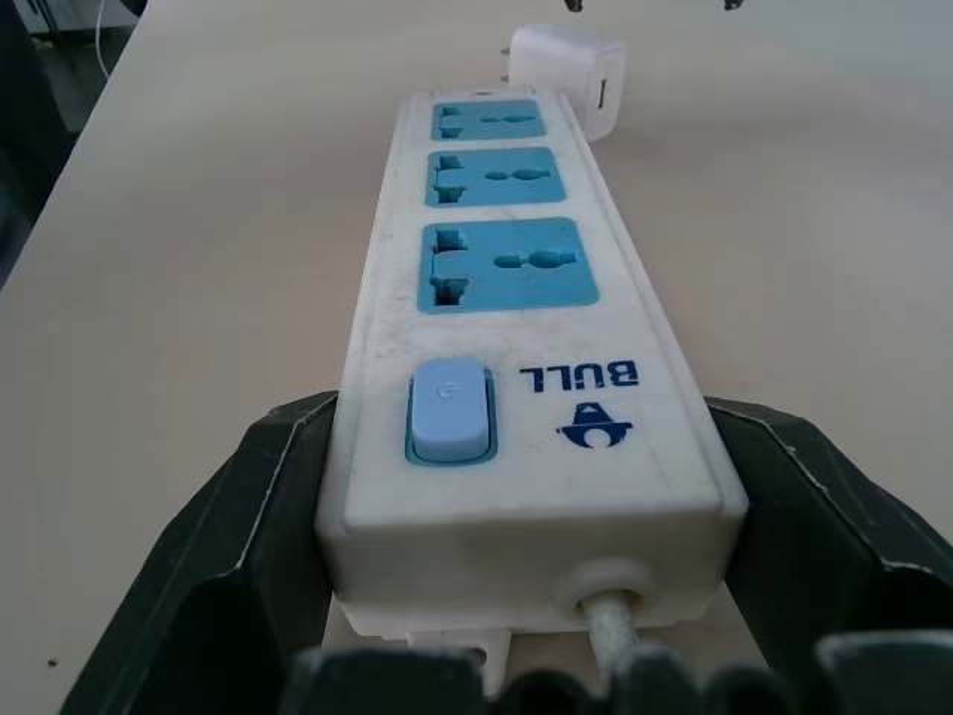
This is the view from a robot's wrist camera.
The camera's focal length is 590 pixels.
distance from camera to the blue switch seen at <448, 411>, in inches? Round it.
about 3 in

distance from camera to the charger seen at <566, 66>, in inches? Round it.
about 9 in

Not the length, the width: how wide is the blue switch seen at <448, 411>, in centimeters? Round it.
about 1 cm

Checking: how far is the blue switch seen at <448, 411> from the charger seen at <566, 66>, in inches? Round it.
about 7 in

